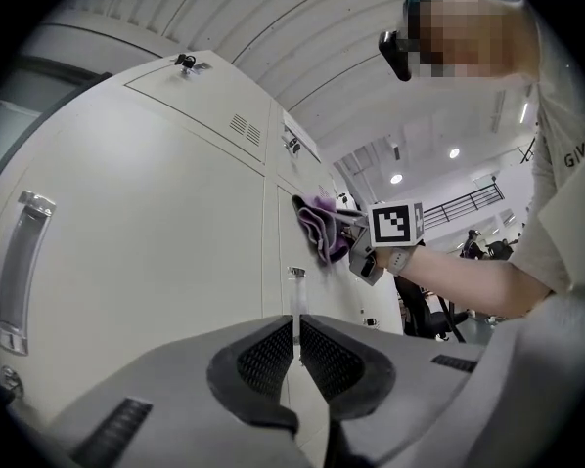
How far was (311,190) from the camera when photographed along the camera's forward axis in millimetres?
387

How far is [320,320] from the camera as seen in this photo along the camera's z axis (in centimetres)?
9.3

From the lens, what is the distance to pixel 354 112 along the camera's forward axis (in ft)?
4.314

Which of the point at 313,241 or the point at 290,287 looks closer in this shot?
the point at 290,287

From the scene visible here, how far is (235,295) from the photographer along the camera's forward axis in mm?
136

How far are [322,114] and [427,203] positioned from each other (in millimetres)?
5954

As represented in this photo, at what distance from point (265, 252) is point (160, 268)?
0.117 meters

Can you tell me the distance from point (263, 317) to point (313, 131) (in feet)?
6.415

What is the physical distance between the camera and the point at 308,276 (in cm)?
24.0

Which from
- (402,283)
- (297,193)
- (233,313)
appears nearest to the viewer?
(233,313)

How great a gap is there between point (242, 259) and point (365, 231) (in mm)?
186

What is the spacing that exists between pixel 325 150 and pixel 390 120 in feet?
2.628

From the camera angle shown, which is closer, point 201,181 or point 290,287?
point 201,181

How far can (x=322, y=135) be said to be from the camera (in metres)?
1.606

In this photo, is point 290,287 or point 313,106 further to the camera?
point 313,106

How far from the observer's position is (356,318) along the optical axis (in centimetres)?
33.6

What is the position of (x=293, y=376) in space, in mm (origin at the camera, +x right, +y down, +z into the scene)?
(1, 179, 140)

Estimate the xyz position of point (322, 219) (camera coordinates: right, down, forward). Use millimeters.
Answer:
(59, -29, 286)

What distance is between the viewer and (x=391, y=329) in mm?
594

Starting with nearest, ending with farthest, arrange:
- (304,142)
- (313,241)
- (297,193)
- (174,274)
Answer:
(174,274) → (313,241) → (297,193) → (304,142)

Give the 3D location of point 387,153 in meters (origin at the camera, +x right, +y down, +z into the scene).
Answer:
(3.044, -2.616, 3.935)

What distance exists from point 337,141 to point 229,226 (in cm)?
174.0

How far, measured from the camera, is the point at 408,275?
0.199 metres
